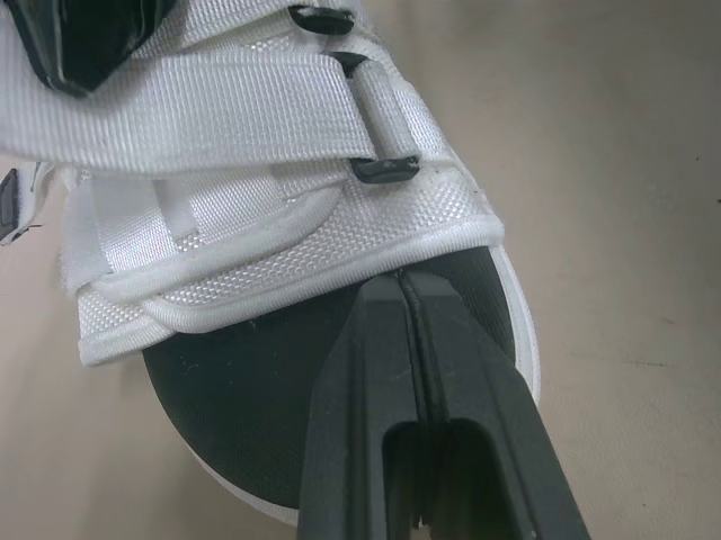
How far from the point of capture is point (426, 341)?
6.6 cm

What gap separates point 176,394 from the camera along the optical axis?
101mm

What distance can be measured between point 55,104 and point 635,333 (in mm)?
126

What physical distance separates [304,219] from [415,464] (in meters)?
0.053

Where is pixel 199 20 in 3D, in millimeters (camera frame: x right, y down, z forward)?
(-33, -50, 90)

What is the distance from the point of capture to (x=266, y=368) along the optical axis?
97mm

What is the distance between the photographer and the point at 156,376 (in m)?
0.105

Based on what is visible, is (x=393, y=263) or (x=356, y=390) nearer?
(x=356, y=390)

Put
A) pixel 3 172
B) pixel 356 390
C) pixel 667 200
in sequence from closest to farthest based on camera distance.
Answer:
pixel 356 390
pixel 667 200
pixel 3 172

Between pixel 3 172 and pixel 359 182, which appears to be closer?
pixel 359 182

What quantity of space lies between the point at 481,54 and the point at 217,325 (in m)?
0.139

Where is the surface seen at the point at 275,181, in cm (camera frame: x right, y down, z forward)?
(-1.8, -1.8, 9.2)

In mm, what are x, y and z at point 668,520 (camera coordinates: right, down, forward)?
(60, 50, 86)

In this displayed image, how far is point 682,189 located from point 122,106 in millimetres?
133

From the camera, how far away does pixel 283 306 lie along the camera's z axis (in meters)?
0.098

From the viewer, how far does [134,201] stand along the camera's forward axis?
0.328 ft

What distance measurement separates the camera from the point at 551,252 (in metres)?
0.122

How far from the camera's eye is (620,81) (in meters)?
0.140

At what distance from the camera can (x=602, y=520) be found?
0.090 metres

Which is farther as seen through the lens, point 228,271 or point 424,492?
point 228,271

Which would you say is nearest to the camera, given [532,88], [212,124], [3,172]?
[212,124]

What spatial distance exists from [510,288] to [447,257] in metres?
0.015

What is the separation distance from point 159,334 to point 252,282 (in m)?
0.027
